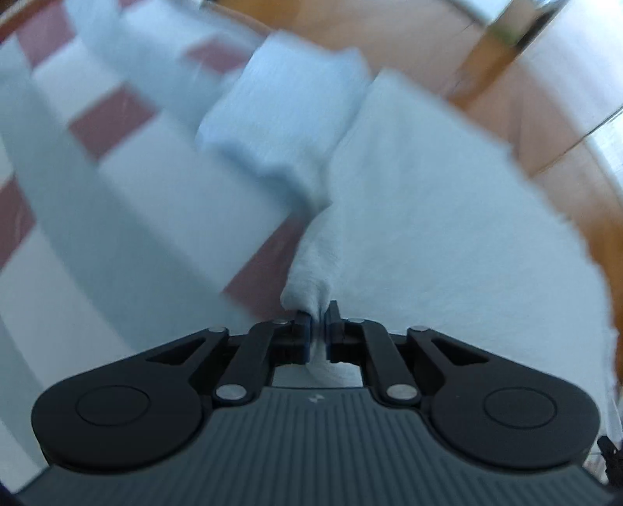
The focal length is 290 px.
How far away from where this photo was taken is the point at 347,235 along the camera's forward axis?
188mm

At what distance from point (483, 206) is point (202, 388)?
26.2 cm

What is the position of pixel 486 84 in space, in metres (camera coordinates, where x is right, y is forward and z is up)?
(0.353, 0.440, 0.326)

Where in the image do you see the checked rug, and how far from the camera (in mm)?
[117, 202], 157 mm

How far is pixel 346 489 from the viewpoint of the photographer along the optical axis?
1.34 inches

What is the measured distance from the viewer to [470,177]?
0.24 metres

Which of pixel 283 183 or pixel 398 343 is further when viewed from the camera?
pixel 283 183

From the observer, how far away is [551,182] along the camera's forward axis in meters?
0.38

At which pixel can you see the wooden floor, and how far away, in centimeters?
(545, 132), 48.8 centimeters

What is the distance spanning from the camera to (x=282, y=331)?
101mm

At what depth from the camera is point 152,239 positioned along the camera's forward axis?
158 millimetres

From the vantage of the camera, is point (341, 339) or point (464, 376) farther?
point (341, 339)

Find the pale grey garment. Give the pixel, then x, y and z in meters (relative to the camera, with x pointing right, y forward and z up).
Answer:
(428, 218), at (0.090, 0.210, 0.020)

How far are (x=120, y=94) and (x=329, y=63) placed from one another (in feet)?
0.70

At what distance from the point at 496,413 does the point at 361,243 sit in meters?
0.15

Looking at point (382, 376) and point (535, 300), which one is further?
point (535, 300)

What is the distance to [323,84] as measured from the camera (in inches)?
9.79

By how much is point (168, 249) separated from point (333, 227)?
105 mm

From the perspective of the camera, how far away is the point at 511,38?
745 millimetres

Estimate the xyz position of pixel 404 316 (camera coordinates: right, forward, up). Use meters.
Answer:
(0.061, 0.181, -0.048)
